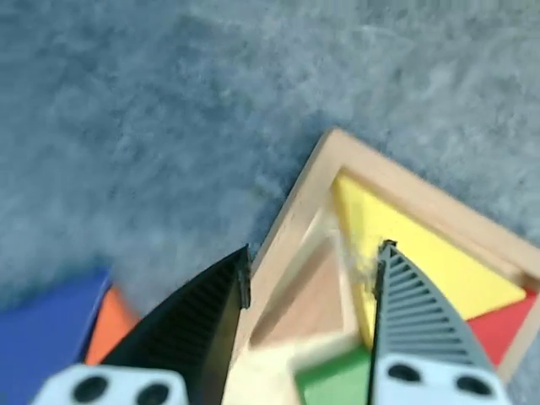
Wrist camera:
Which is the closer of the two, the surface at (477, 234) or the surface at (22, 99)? the surface at (22, 99)
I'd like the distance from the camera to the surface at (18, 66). about 11.5 centimeters
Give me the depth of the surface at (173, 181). about 12.8 centimeters
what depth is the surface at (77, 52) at about 11.8 centimeters
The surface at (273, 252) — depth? about 12.9 centimeters
